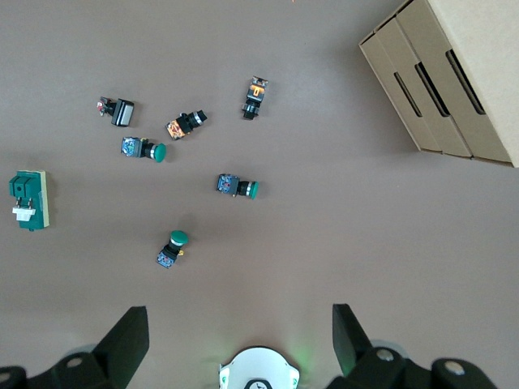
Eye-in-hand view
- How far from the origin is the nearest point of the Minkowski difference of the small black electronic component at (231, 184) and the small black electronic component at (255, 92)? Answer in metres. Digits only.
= 0.111
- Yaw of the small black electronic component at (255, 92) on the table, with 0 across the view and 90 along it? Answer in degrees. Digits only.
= 72
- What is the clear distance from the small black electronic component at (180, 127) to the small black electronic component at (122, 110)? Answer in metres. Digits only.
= 0.071
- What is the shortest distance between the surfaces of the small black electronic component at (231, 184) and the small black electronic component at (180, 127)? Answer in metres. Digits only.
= 0.100
